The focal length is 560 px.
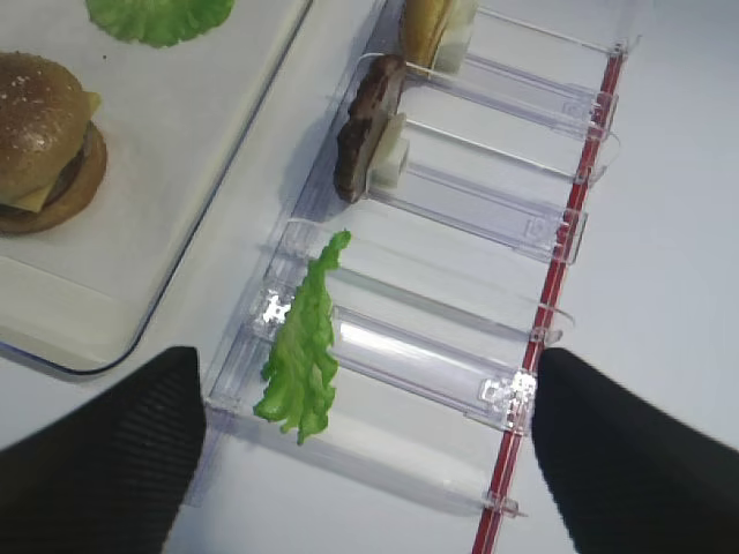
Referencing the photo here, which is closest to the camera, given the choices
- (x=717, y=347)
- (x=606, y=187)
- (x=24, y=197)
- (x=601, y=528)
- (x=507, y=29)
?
(x=601, y=528)

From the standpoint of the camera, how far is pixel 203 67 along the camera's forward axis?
0.404m

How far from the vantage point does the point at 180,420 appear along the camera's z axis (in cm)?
10.8

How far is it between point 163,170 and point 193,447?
0.299 meters

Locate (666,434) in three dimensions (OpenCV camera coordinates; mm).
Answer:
(43, 25, 83)

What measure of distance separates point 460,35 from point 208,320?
24.2 cm

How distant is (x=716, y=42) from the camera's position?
43.7 cm

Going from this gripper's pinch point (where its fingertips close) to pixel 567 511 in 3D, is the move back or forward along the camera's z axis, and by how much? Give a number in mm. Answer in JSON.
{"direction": "back", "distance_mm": 18}

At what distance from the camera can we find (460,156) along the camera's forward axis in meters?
0.395

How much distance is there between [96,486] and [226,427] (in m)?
0.266

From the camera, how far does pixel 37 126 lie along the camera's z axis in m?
0.312

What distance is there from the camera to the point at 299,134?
1.297 feet

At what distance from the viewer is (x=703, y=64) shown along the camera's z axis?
0.430 meters

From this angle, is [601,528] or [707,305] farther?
[707,305]

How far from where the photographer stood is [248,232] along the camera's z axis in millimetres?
370

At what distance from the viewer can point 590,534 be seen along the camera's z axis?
0.095 m

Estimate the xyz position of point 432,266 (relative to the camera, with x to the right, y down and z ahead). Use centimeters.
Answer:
(3.9, 0.4, 36.9)

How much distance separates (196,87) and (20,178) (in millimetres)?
136

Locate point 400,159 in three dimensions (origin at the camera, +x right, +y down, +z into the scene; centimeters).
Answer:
(1.7, -6.0, 34.1)

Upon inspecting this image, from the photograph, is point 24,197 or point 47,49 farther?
point 47,49

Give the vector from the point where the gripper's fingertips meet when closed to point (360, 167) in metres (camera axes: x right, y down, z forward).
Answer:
(-0.006, -0.078, 0.200)

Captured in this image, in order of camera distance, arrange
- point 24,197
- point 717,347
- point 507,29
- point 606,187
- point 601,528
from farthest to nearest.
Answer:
point 507,29 > point 606,187 > point 717,347 > point 24,197 > point 601,528

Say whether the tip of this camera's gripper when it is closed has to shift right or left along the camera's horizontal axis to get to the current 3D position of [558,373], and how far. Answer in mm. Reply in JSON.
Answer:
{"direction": "right", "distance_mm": 35}

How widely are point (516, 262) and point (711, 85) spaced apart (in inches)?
8.34

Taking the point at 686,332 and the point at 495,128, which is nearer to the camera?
the point at 686,332

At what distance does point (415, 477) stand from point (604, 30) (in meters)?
0.355

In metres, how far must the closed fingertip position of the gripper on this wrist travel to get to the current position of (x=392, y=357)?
0.229
